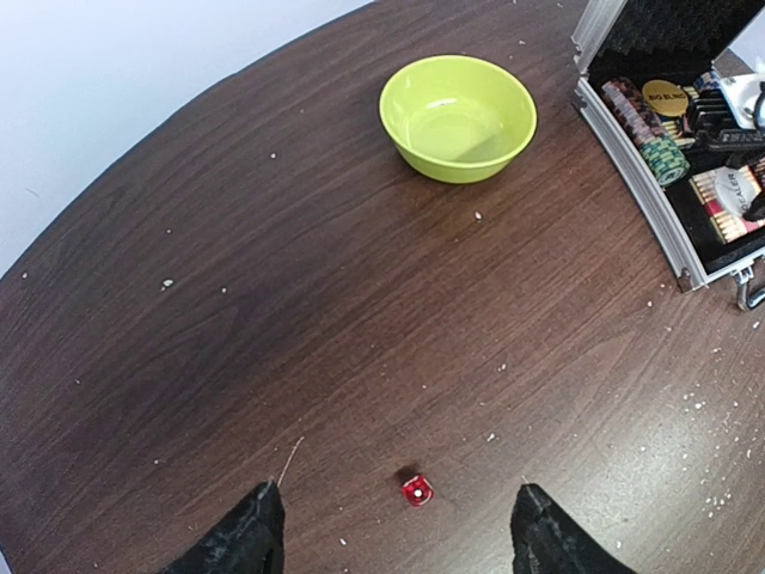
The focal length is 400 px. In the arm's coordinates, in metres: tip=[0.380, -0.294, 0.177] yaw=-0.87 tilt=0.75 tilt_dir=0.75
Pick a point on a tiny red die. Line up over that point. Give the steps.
Tiny red die: at (418, 490)
Going straight down, the gripper lands at: (408, 461)
Error right in the picture ≈ 0.007 m
Error up in the picture ≈ -0.019 m
Picture right, in the arm's axes = (cos(yaw), sin(yaw)) = (cos(-0.87), sin(-0.87)) = (0.645, -0.764)
Picture up, in the arm's axes = (-sin(yaw), cos(yaw)) = (0.764, 0.645)
Move = error right · picture right + error up · picture up = 0.007 · (0.645, -0.764) + (-0.019) · (0.764, 0.645) = (-0.010, -0.018) m
Goal = tip + move = (0.380, -0.294) + (-0.010, -0.018) = (0.370, -0.312) m
Distance to move = √((-0.010)² + (-0.018)²) = 0.021 m
Lined up before moving (within 0.02 m)? 0.021 ≥ 0.02, so no
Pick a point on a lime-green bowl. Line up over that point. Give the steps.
Lime-green bowl: at (458, 114)
Going straight down, the gripper lands at: (408, 461)
Error right in the picture ≈ 0.044 m
Error up in the picture ≈ 0.265 m
Picture right, in the arm's axes = (cos(yaw), sin(yaw)) = (cos(-0.87), sin(-0.87)) = (0.645, -0.764)
Picture up, in the arm's axes = (-sin(yaw), cos(yaw)) = (0.764, 0.645)
Move = error right · picture right + error up · picture up = 0.044 · (0.645, -0.764) + 0.265 · (0.764, 0.645) = (0.231, 0.137) m
Goal = tip + move = (0.380, -0.294) + (0.231, 0.137) = (0.611, -0.157) m
Distance to move = √(0.231² + 0.137²) = 0.269 m
Lined up before moving (within 0.02 m)? 0.269 ≥ 0.02, so no
